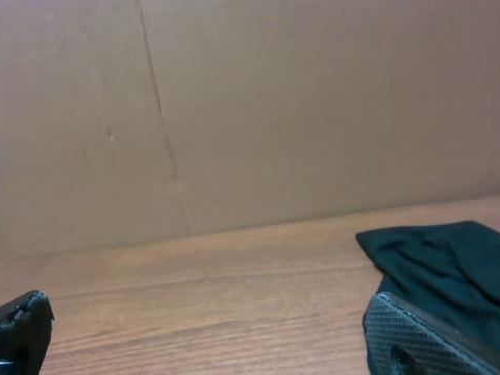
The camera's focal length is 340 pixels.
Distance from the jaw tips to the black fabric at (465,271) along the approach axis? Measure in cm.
24.3 cm.
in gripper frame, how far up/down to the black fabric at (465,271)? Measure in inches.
7.1 in down.
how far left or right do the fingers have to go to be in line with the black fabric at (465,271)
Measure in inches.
11.7 in to the right.
